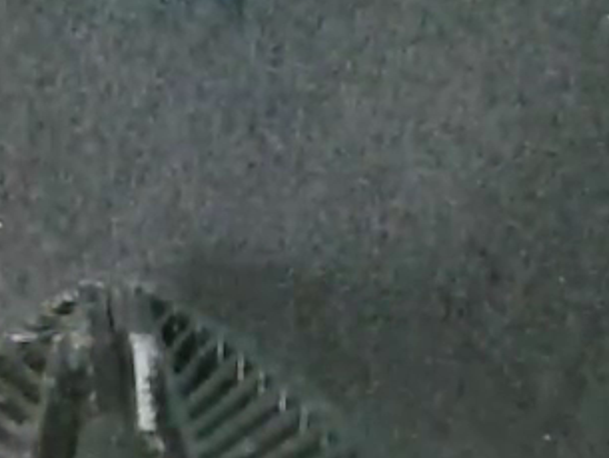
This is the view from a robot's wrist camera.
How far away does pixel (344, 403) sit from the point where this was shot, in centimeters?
14.8cm.

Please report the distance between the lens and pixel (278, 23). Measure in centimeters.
14.2cm.

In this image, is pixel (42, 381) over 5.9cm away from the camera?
Yes.

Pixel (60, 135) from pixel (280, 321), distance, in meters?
0.045m.

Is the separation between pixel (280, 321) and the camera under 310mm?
Yes.

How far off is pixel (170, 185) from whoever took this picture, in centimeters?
13.9cm.

